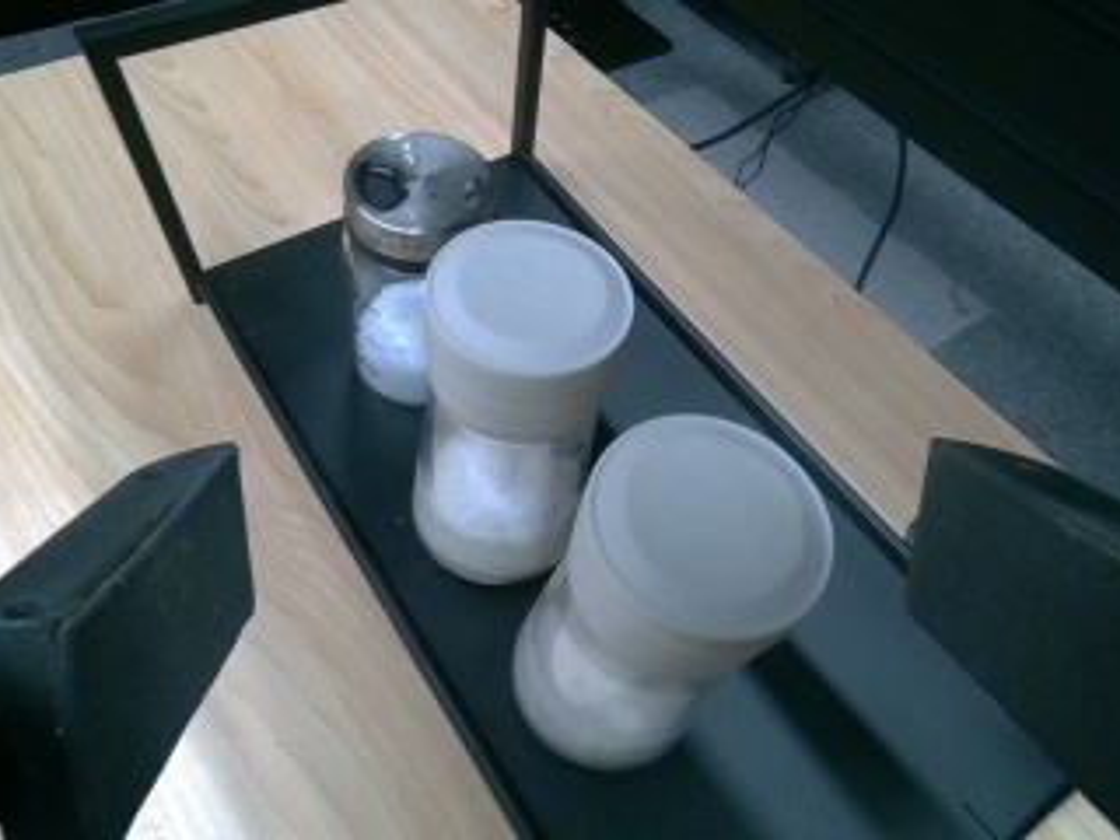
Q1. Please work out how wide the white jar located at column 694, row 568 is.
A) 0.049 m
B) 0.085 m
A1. A)

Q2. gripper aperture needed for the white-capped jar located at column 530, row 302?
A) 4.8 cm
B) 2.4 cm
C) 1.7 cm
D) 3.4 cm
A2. A)

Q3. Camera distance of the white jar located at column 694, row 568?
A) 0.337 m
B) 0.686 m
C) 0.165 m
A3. C)

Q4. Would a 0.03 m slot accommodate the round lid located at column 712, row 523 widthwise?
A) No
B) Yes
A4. A)

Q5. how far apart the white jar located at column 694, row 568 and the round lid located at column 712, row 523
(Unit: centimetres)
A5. 1.2 cm

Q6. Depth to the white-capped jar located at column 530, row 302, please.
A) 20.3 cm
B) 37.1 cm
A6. A)

